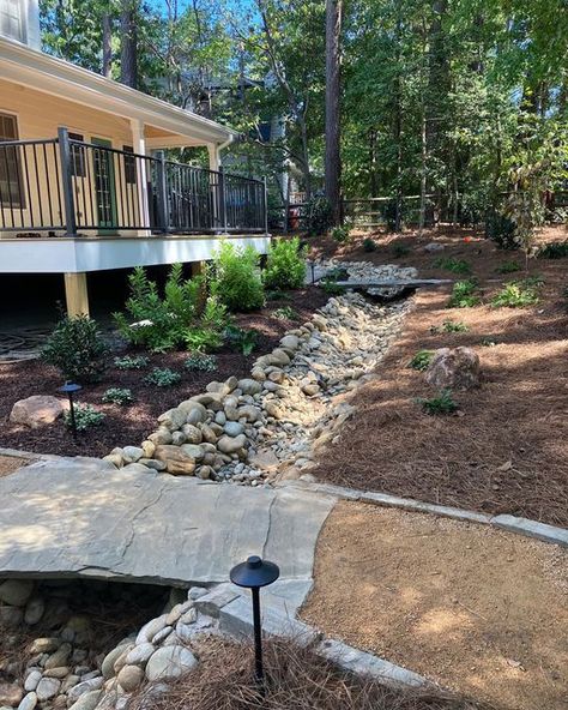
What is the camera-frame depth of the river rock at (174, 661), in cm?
206.1
